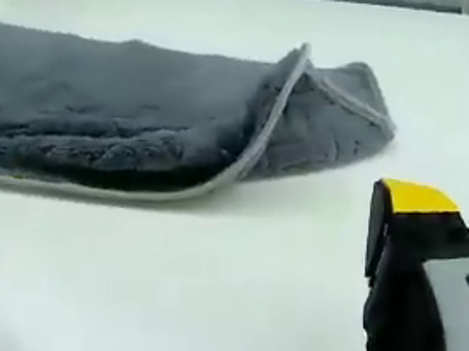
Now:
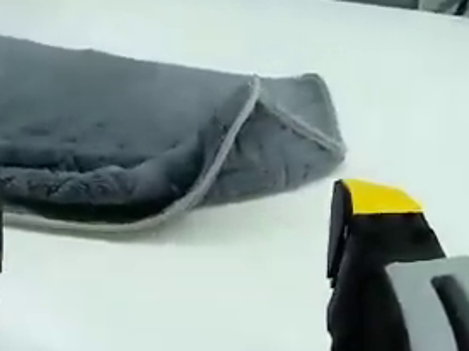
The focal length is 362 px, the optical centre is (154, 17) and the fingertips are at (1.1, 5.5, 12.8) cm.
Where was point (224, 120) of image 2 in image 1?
[274, 84]
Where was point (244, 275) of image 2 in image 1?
[294, 245]
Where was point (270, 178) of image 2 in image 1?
[320, 151]
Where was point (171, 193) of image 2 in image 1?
[221, 158]
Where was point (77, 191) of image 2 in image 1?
[122, 157]
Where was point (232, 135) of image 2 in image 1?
[281, 103]
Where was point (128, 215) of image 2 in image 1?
[175, 183]
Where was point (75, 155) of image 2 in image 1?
[118, 124]
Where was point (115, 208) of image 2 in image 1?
[162, 175]
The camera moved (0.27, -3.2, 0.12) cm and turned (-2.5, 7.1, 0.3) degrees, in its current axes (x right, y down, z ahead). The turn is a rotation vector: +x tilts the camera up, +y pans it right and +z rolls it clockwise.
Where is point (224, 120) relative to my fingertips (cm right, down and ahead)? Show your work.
Same point in image 1: (274, 84)
Lens distortion: small
Corrected for the turn = (274, 84) rotated by (2.5, -7.1, -0.3) degrees = (226, 65)
Shift in y = 65 - 120 = -55 px
Pixels from centre = 65 - 17 = 48 px
Depth = (focal length × move down - pixels from centre × move ahead) / shift = (362 × (-3.2) - 48 × 0.12) / (-55) = (-1158.4 - 5.76) / (-55) = -1164.16 / (-55) = 21.2 cm
Right of the camera ≈ 4.3 cm
Down from the camera ≈ 6.4 cm
Offset = (right, down, depth) - fingertips = (4.3, 6.4, 21.2) - (1.1, 5.5, 12.8) = (3.2, 0.9, 8.4) cm
Between the fingers? no
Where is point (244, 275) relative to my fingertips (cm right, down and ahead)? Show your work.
Same point in image 1: (294, 245)
Lens distortion: too large to triangulate
Depth ≈ 15.2 cm
Right of the camera ≈ 4.8 cm
Down from the camera ≈ 13.7 cm
Offset = (right, down, depth) - fingertips = (4.8, 13.7, 15.2) - (1.1, 5.5, 12.8) = (3.7, 8.2, 2.4) cm
Between the fingers? no
